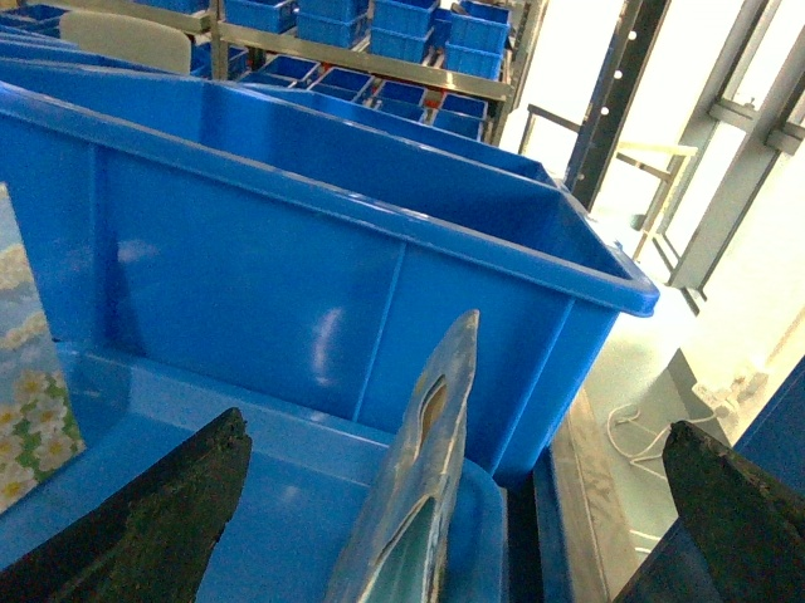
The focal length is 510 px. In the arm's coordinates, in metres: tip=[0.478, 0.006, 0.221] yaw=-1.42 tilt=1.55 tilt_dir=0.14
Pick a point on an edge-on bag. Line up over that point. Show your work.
Edge-on bag: at (421, 491)
Going straight down, the gripper lands at: (411, 567)
Offset right in the picture ≈ 0.000 m
Offset up in the picture ≈ 0.012 m
Picture right, in the arm's axes = (cos(yaw), sin(yaw)) = (cos(-1.42), sin(-1.42)) = (0.150, -0.989)
Picture up, in the arm's axes = (-sin(yaw), cos(yaw)) = (0.989, 0.150)
Move = offset right · picture right + offset up · picture up = 0.000 · (0.150, -0.989) + 0.012 · (0.989, 0.150) = (0.012, 0.002) m
Target = tip + move = (0.478, 0.006) + (0.012, 0.002) = (0.490, 0.008) m
Length of the move = √(0.012² + 0.002²) = 0.012 m
Lined up to begin with (within 0.02 m)? 0.012 < 0.02, so yes
